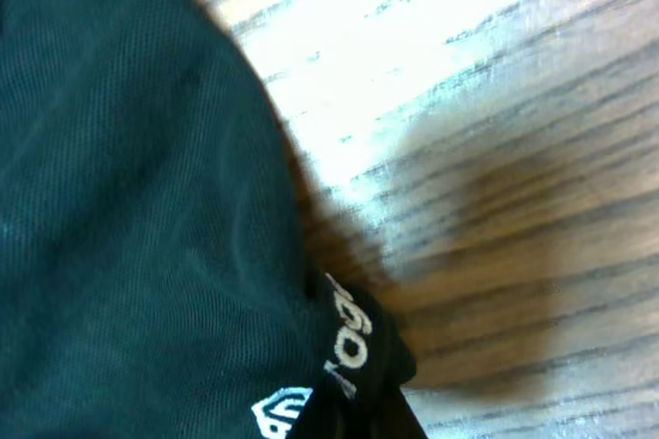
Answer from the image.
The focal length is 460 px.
gripper centering move for the dark fabric near (123, 304) (cm) = left: 5.6 / up: 0.9
camera depth of the dark fabric near (123, 304) (cm) = 11.0
